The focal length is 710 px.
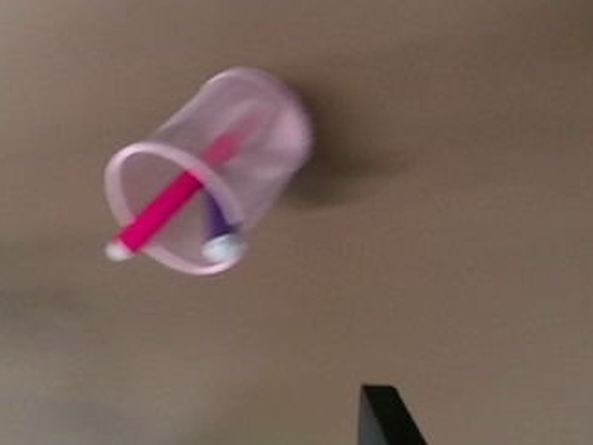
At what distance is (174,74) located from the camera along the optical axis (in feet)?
1.52

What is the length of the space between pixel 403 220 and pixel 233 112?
5.00 inches

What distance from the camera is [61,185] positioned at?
24.08 inches

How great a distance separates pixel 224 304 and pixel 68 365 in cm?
32.6

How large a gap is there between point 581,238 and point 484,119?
0.09 m

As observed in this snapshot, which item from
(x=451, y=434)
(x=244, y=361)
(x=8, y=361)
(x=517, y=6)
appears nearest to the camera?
(x=517, y=6)

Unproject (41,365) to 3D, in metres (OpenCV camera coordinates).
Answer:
(-0.320, 0.179, 0.877)

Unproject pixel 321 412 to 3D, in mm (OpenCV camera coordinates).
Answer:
(19, 160, 631)

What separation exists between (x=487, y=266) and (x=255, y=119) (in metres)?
0.17

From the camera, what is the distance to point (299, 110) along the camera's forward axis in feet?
1.40

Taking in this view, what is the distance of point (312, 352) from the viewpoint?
0.58 meters

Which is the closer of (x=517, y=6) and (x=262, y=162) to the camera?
(x=517, y=6)

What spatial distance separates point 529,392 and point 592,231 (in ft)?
0.47

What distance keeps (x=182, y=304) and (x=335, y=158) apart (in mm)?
252

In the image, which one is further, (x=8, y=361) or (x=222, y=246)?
(x=8, y=361)

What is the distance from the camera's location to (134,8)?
1.453 ft

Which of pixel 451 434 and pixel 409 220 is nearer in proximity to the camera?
pixel 409 220

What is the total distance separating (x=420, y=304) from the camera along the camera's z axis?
49.5 centimetres

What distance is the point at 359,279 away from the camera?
50.5cm

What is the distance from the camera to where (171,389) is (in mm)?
743

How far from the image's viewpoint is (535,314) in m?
0.46

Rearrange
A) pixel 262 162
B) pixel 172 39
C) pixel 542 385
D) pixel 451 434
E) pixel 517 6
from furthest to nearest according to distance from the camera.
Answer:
pixel 451 434
pixel 542 385
pixel 172 39
pixel 262 162
pixel 517 6

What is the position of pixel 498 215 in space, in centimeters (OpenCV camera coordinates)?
(11.3, -0.5, 42.0)
